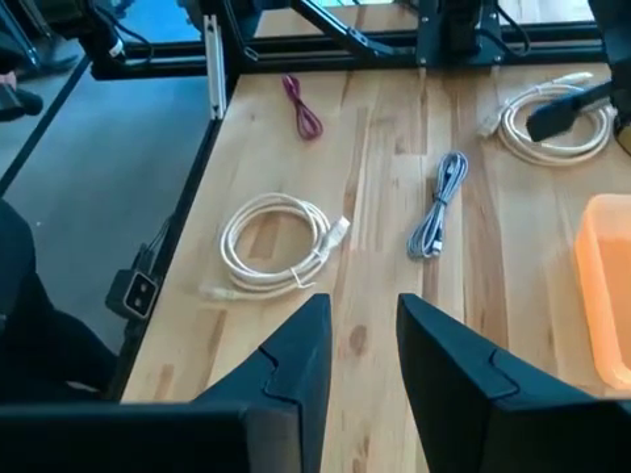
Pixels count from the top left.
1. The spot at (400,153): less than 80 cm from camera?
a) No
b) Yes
b)
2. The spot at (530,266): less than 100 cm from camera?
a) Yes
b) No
a)
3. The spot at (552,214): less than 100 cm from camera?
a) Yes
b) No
a)
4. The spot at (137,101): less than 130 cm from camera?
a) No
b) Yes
a)
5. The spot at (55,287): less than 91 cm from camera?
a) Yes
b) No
b)
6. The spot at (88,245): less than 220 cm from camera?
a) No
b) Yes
b)
